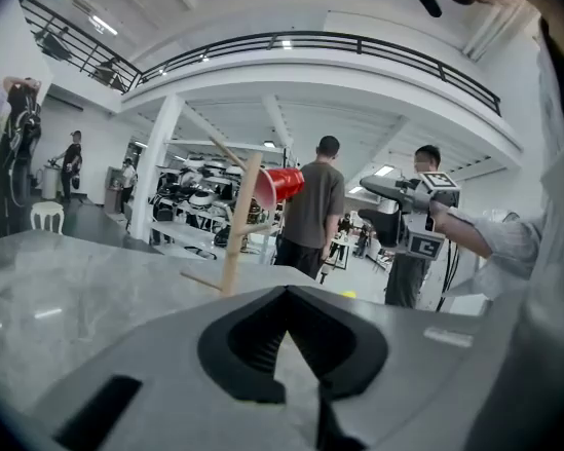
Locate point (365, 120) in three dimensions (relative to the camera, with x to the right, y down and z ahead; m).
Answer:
(1.305, -1.610, 1.927)

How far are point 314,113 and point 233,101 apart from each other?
1.443 m

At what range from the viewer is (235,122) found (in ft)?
9.760

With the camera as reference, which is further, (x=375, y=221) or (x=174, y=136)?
(x=174, y=136)

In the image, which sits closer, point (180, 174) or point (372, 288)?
point (180, 174)

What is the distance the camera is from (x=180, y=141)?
175.5 centimetres

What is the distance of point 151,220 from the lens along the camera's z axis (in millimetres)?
2057

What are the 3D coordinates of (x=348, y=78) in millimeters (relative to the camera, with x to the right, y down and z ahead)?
(710, -1527, 1142)

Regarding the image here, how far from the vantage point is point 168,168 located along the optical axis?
5.911 ft

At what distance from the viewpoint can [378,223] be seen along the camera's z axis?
288 millimetres

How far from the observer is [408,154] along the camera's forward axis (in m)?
2.368

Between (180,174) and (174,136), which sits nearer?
(180,174)

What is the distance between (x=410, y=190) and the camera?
0.732 feet

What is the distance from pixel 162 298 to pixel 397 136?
2.867 metres

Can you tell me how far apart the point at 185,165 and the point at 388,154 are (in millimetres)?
3661

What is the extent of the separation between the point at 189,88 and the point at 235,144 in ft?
4.503

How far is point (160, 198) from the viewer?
180.6 cm

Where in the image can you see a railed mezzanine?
(309,43)
